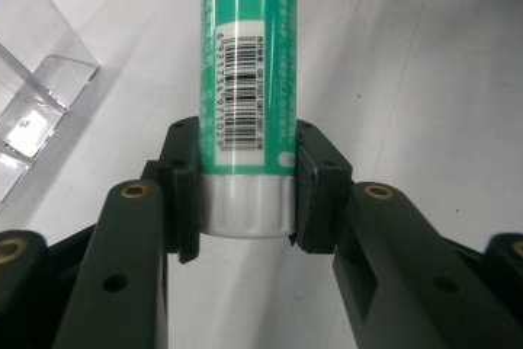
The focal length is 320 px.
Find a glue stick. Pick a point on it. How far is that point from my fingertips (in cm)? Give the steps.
Where the fingertips would meet: at (231, 161), depth ≈ 10.8 cm
Glue stick: at (246, 119), depth ≈ 9.0 cm
Ahead = object depth − fingertip depth = 9.0 − 10.8 = -1.8 cm
Right of the fingertips ≈ 0.3 cm
Down from the fingertips ≈ -1.1 cm
Distance = √(ahead² + right² + down²) = √((-1.8)² + 0.3² + (-1.1)²) = 2.1 cm
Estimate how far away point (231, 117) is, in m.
0.091
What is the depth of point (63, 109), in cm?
21.3
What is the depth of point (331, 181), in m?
0.083
